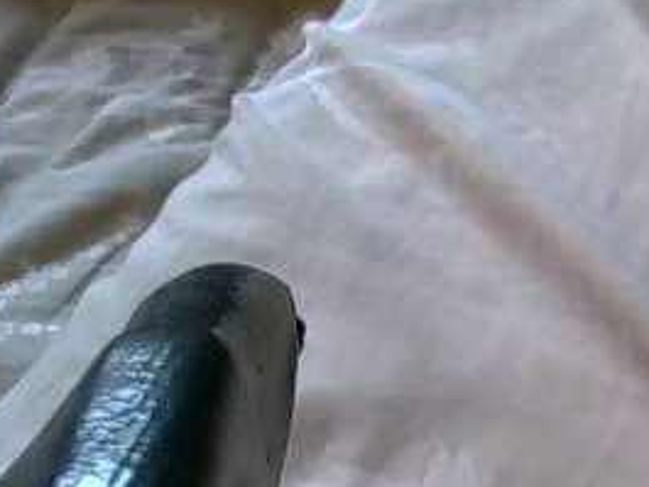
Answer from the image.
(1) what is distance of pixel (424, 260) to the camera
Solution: It's about 30.4 centimeters away.
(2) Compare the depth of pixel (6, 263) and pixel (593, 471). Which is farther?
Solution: Pixel (6, 263) is the farther one.
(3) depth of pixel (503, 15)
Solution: Roughly 38.3 centimeters.
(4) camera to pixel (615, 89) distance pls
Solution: Roughly 33.5 centimeters from the viewpoint.
